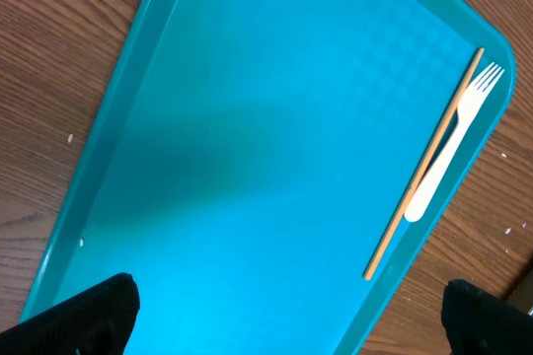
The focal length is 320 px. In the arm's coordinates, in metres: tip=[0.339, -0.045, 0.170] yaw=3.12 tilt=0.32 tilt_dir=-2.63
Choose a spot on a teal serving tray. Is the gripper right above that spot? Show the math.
Teal serving tray: at (277, 98)
Where the gripper would land: (229, 158)
Error right in the picture ≈ 0.039 m
Error up in the picture ≈ 0.048 m
Picture right, in the arm's axes = (cos(yaw), sin(yaw)) = (cos(3.12), sin(3.12)) = (-1.000, 0.022)
Picture up, in the arm's axes = (-sin(yaw), cos(yaw)) = (-0.022, -1.000)
Move = error right · picture right + error up · picture up = 0.039 · (-1.000, 0.022) + 0.048 · (-0.022, -1.000) = (-0.040, -0.047) m
Target = tip + move = (0.339, -0.045) + (-0.040, -0.047) = (0.299, -0.092) m
Length of the move = √((-0.040)² + (-0.047)²) = 0.062 m
Lined up (within 0.02 m)? 0.062 ≥ 0.02, so no
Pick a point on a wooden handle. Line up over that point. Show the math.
Wooden handle: at (449, 113)
Where the gripper would land: (229, 158)
Error right in the picture ≈ 0.197 m
Error up in the picture ≈ 0.034 m
Picture right, in the arm's axes = (cos(yaw), sin(yaw)) = (cos(3.12), sin(3.12)) = (-1.000, 0.022)
Picture up, in the arm's axes = (-sin(yaw), cos(yaw)) = (-0.022, -1.000)
Move = error right · picture right + error up · picture up = 0.197 · (-1.000, 0.022) + 0.034 · (-0.022, -1.000) = (-0.198, -0.030) m
Target = tip + move = (0.339, -0.045) + (-0.198, -0.030) = (0.141, -0.075) m
Length of the move = √((-0.198)² + (-0.030)²) = 0.200 m
Lined up to begin with (within 0.02 m)? 0.200 ≥ 0.02, so no
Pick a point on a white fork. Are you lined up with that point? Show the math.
White fork: at (480, 88)
Where the gripper would land: (229, 158)
Error right in the picture ≈ 0.226 m
Error up in the picture ≈ 0.058 m
Picture right, in the arm's axes = (cos(yaw), sin(yaw)) = (cos(3.12), sin(3.12)) = (-1.000, 0.022)
Picture up, in the arm's axes = (-sin(yaw), cos(yaw)) = (-0.022, -1.000)
Move = error right · picture right + error up · picture up = 0.226 · (-1.000, 0.022) + 0.058 · (-0.022, -1.000) = (-0.227, -0.053) m
Target = tip + move = (0.339, -0.045) + (-0.227, -0.053) = (0.112, -0.098) m
Length of the move = √((-0.227)² + (-0.053)²) = 0.233 m
Lined up (within 0.02 m)? 0.233 ≥ 0.02, so no
